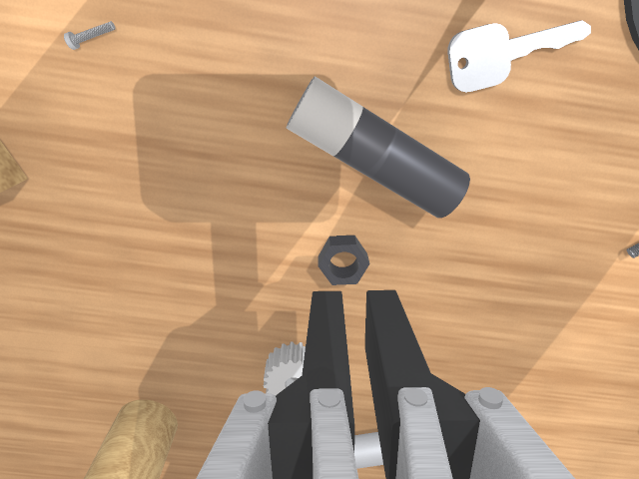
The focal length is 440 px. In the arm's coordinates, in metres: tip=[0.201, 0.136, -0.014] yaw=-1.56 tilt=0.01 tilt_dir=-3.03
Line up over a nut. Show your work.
Nut: at (345, 271)
Where the gripper would land: (344, 247)
Gap right in the picture ≈ 0.001 m
Gap up in the picture ≈ -0.015 m
Picture right, in the arm's axes = (cos(yaw), sin(yaw)) = (cos(-1.56), sin(-1.56)) = (0.011, -1.000)
Picture up, in the arm's axes = (-sin(yaw), cos(yaw)) = (1.000, 0.011)
Move = gap right * picture right + gap up * picture up = 0.001 * (0.011, -1.000) + (-0.015) * (1.000, 0.011) = (-0.015, -0.001) m
Goal = tip + move = (0.201, 0.136) + (-0.015, -0.001) = (0.186, 0.135) m
Distance to move = sqrt((-0.015)^2 + (-0.001)^2) = 0.015 m
Lined up to begin with (within 0.02 m)? 0.015 < 0.02, so yes
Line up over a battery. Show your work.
Battery: at (377, 149)
Where the gripper would land: (344, 247)
Gap right in the picture ≈ 0.011 m
Gap up in the picture ≈ 0.044 m
Picture right, in the arm's axes = (cos(yaw), sin(yaw)) = (cos(-1.56), sin(-1.56)) = (0.011, -1.000)
Picture up, in the arm's axes = (-sin(yaw), cos(yaw)) = (1.000, 0.011)
Move = gap right * picture right + gap up * picture up = 0.011 * (0.011, -1.000) + 0.044 * (1.000, 0.011) = (0.044, -0.011) m
Goal = tip + move = (0.201, 0.136) + (0.044, -0.011) = (0.245, 0.125) m
Distance to move = sqrt(0.044^2 + (-0.011)^2) = 0.045 m
Lined up to begin with (within 0.02 m)? 0.045 >= 0.02, so no
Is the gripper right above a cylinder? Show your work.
Cylinder: at (136, 443)
Where the gripper would land: (344, 247)
Gap right in the picture ≈ -0.099 m
Gap up in the picture ≈ -0.094 m
Picture right, in the arm's axes = (cos(yaw), sin(yaw)) = (cos(-1.56), sin(-1.56)) = (0.011, -1.000)
Picture up, in the arm's axes = (-sin(yaw), cos(yaw)) = (1.000, 0.011)
Move = gap right * picture right + gap up * picture up = -0.099 * (0.011, -1.000) + (-0.094) * (1.000, 0.011) = (-0.095, 0.098) m
Goal = tip + move = (0.201, 0.136) + (-0.095, 0.098) = (0.106, 0.234) m
Distance to move = sqrt((-0.095)^2 + 0.098^2) = 0.136 m
Lined up (within 0.02 m)? 0.136 >= 0.02, so no
